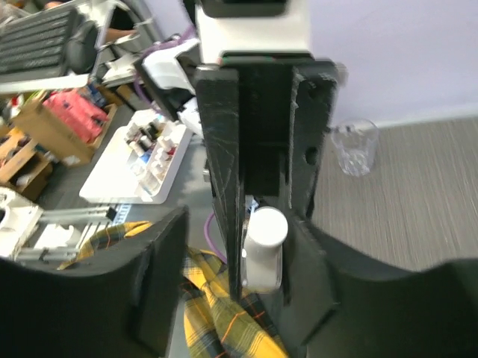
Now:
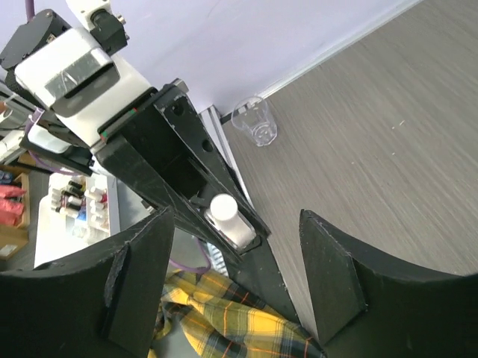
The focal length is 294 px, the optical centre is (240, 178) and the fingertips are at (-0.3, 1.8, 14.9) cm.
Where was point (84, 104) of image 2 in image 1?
[232, 15]
